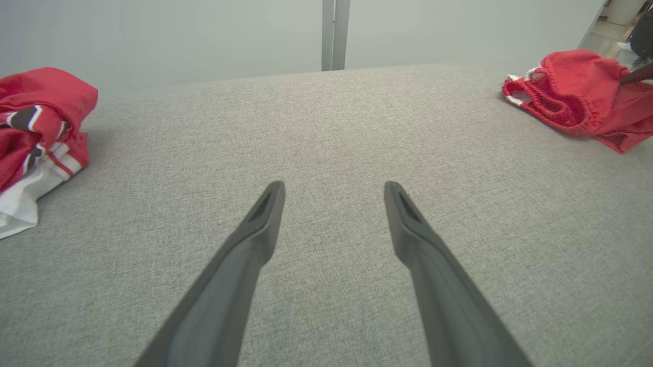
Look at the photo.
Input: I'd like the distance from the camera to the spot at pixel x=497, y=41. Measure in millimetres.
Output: Around 865mm
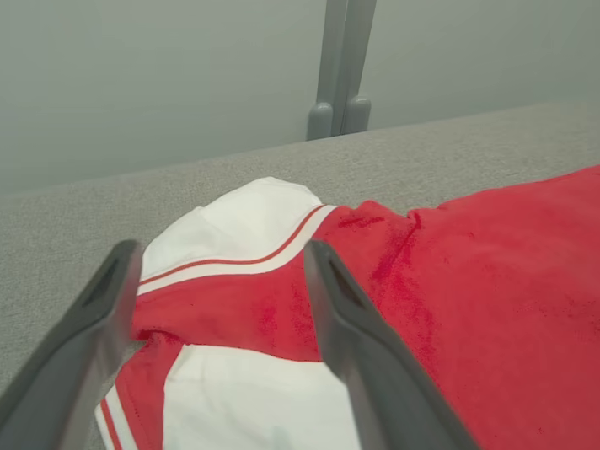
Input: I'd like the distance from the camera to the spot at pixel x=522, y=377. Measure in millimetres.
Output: Around 235mm
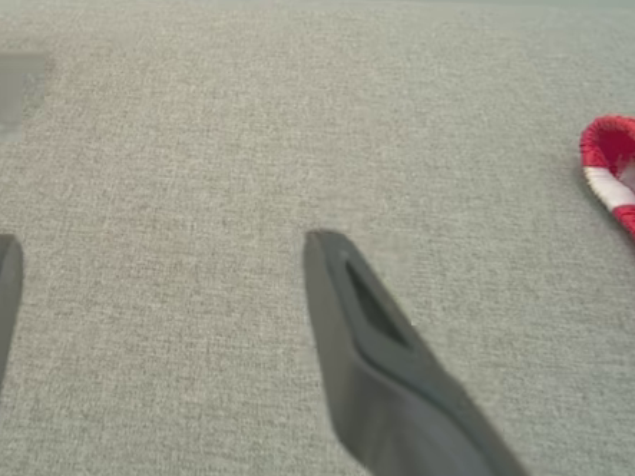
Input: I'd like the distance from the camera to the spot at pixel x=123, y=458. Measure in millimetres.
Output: Around 209mm
